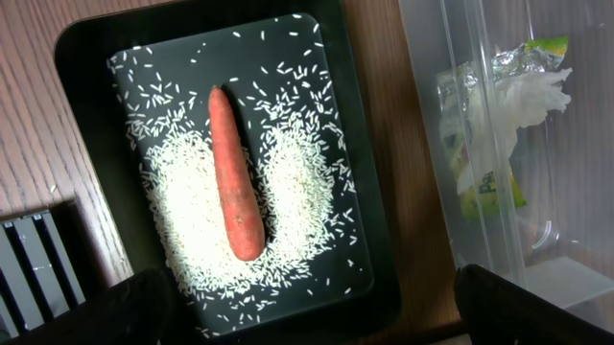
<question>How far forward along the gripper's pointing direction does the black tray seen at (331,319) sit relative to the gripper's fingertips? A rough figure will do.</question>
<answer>12cm ahead.</answer>
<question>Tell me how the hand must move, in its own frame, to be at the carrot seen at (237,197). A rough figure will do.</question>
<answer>Go 5cm to the left, 5cm down and 14cm forward.</answer>
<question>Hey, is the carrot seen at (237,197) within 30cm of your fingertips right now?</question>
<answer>Yes.</answer>
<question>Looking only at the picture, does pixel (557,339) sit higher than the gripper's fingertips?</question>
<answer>No.</answer>
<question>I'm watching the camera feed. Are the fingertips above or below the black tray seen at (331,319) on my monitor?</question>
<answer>The fingertips appear above the black tray seen at (331,319) in the frame.</answer>
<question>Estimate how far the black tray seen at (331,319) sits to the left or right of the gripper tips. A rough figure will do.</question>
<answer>Roughly 2cm to the right.</answer>
